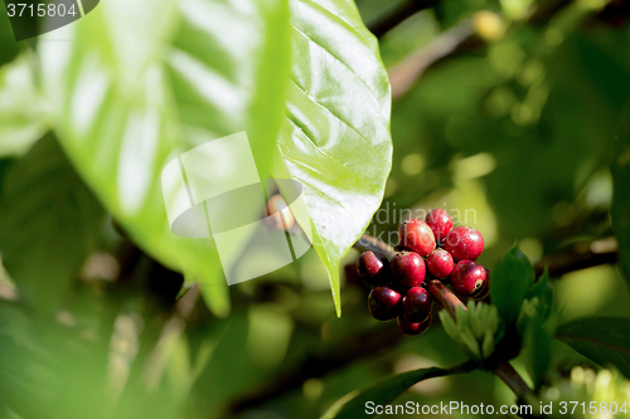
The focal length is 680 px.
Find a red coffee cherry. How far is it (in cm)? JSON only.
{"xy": [464, 243], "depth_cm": 23.4}
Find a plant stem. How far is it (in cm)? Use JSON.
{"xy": [445, 297], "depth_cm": 21.3}
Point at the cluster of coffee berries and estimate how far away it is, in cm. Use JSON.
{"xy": [421, 268], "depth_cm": 22.0}
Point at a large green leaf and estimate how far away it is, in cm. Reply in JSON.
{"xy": [384, 391], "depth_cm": 23.5}
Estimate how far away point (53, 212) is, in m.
0.33
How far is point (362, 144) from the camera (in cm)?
20.9
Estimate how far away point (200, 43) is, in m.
0.17
